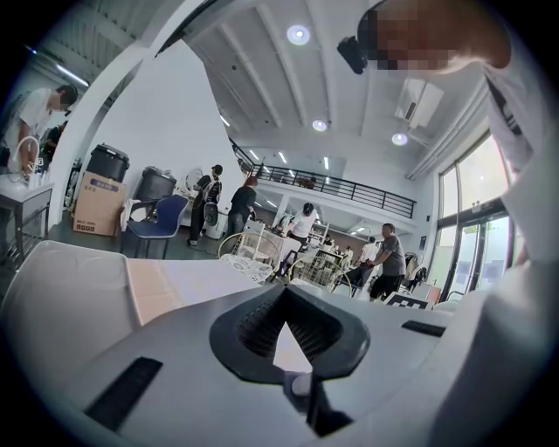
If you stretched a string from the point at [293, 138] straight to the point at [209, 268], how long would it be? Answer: 6.42 metres
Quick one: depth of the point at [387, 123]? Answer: 3.18 metres
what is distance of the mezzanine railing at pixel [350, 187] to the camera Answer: 4.50 metres
